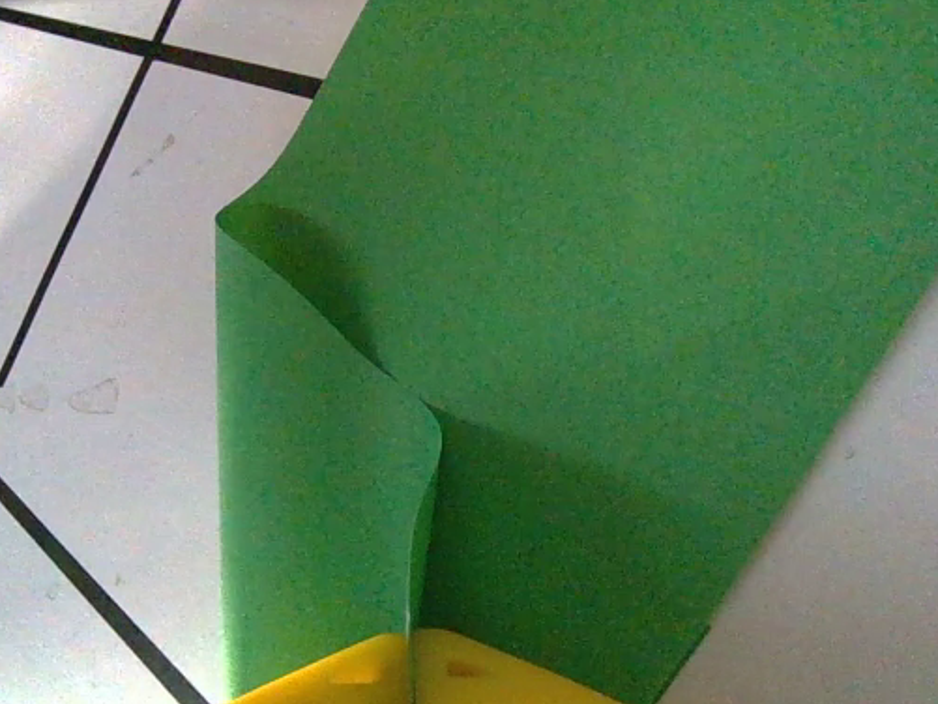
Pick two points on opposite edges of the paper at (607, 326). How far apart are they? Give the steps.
True size ~ 9.9 cm
Opposite edges: (218, 326), (901, 326)
Size in the image = 901 - 218 = 683 px
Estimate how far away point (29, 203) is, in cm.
17.8
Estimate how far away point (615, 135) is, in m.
0.099
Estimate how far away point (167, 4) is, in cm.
16.3
